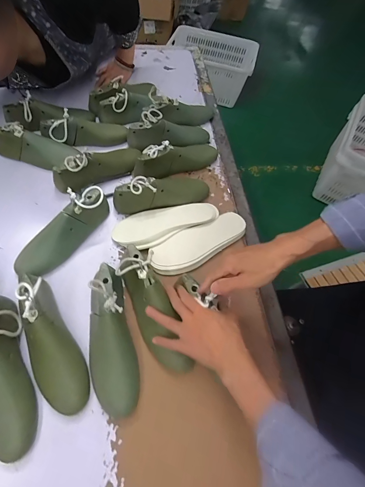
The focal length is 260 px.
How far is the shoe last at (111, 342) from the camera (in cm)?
45.3
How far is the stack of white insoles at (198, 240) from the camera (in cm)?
59.4
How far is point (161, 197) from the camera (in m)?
0.605
